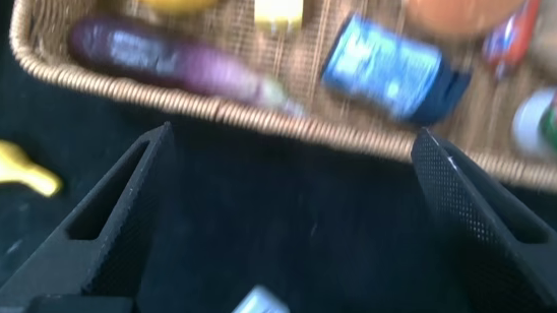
Q1. When you look at this picture and think about how far things are from the camera, which would you say is nearer, the blue lid near (442, 94) or pixel (433, 231)?
A1. the blue lid near (442, 94)

Q2. From the camera, how far is pixel (383, 161)?
A2. 26 cm

Q3. In this image, which is closer: pixel (348, 81) or pixel (134, 170)?
A3. pixel (134, 170)

Q4. Report the depth value at pixel (110, 249).
A4. 7 cm

Q5. What's the distance to pixel (318, 16) from the camera position?
A5. 25 cm

Q6. What's the distance from my viewpoint to pixel (536, 179)?
A6. 19 cm

